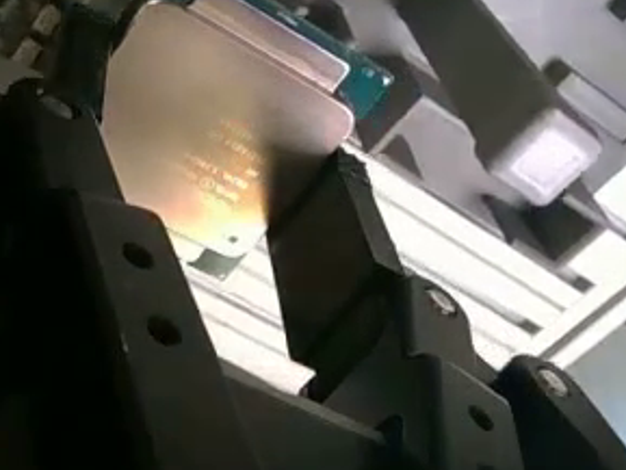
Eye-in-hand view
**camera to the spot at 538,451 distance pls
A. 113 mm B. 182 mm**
A

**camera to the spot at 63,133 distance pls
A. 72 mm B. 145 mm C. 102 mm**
C

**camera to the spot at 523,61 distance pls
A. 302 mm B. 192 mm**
A

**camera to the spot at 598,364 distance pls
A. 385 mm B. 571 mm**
B

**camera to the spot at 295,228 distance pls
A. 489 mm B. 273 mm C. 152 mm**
C

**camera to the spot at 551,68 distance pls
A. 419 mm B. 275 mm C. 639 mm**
A

